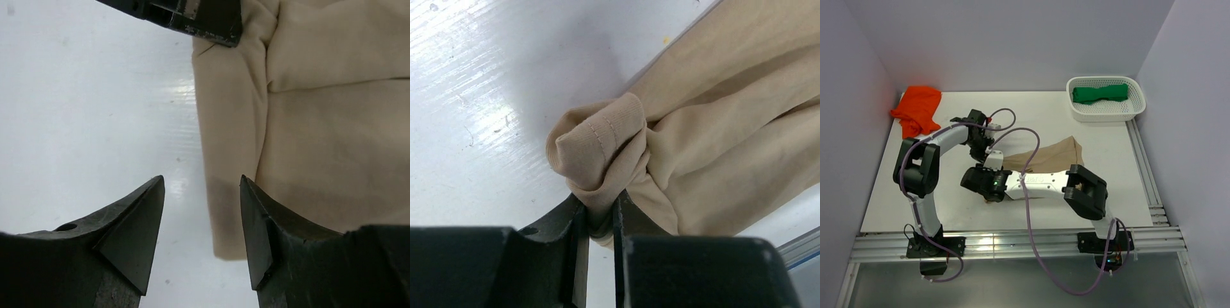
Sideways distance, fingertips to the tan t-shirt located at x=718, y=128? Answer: right by 0.071 meters
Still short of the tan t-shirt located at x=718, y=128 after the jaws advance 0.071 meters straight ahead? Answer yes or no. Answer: no
